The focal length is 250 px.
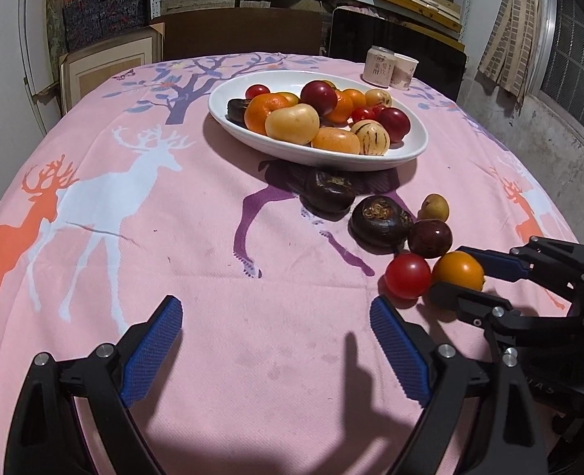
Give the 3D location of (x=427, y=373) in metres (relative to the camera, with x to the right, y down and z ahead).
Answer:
(0.045, 0.044, 0.065)

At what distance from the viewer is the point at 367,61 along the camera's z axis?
17.37 inches

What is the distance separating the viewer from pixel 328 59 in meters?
0.56

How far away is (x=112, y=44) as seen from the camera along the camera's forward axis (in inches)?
29.30

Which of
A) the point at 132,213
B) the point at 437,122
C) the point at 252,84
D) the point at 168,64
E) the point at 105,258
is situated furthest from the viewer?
the point at 168,64

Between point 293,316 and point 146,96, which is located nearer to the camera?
point 293,316

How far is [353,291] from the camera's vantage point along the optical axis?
0.501 ft

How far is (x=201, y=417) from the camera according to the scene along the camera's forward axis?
9.4cm

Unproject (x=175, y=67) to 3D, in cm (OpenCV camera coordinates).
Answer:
(-25.7, -38.3, 42.9)

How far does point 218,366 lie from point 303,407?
48mm

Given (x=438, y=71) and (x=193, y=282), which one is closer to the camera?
(x=193, y=282)

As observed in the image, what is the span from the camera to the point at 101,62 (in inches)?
30.48

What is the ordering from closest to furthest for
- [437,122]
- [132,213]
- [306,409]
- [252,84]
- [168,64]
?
[306,409]
[132,213]
[252,84]
[437,122]
[168,64]

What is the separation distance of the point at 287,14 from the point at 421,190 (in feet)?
4.25

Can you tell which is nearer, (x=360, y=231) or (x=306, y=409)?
(x=306, y=409)

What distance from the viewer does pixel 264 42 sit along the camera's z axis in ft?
3.33

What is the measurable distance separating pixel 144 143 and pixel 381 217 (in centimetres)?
24.0

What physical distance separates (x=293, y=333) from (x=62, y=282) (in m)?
0.16

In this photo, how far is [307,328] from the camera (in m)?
0.13

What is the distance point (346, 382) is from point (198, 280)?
10.3 cm

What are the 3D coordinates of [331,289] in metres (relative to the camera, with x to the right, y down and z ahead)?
(0.025, 0.032, 0.152)

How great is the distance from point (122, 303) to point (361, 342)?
0.463 feet

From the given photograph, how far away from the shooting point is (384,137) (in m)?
0.22
